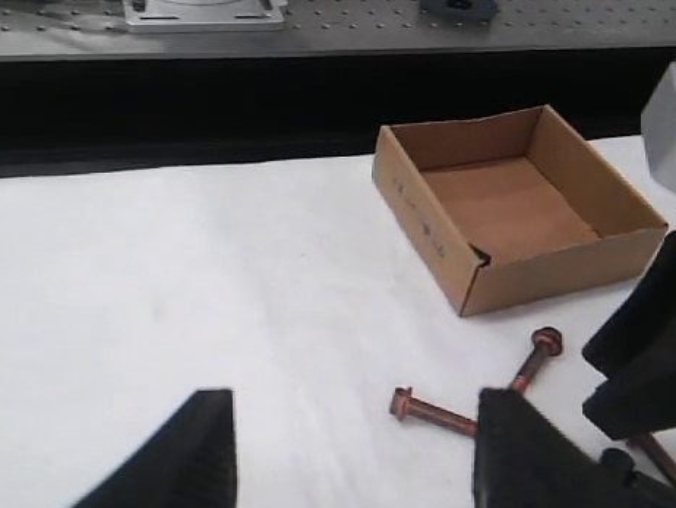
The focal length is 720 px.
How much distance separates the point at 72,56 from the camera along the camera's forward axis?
1.733 feet

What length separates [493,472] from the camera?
0.107 m

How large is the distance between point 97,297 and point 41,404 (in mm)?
77

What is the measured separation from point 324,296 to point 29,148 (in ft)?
0.909

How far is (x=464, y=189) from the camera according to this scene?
1.840ft

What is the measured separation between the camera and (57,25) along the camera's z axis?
1.807ft

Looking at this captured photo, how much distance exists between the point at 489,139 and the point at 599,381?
22.1 centimetres

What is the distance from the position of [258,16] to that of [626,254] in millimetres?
339

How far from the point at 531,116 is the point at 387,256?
18.3cm

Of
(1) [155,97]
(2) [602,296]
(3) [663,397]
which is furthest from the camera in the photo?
(1) [155,97]

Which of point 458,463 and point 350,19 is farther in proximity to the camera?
point 350,19

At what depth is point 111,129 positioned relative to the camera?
1.889 feet

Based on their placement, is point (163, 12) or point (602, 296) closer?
point (602, 296)

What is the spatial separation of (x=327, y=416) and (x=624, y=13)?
52.8 cm

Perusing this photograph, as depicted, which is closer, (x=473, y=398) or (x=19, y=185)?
(x=473, y=398)

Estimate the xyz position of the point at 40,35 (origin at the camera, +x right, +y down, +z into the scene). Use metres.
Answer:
(-0.219, -0.161, 0.538)

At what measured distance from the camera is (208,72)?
562 millimetres

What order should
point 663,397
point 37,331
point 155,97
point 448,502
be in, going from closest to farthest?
1. point 663,397
2. point 448,502
3. point 37,331
4. point 155,97

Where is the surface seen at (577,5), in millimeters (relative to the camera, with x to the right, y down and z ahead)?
(234, -244, 707)

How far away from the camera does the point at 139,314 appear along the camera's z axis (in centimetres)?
43.6

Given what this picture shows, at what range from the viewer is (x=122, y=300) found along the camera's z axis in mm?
442

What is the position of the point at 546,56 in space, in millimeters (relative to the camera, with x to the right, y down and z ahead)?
(185, -175, 638)

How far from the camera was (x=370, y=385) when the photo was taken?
420 millimetres
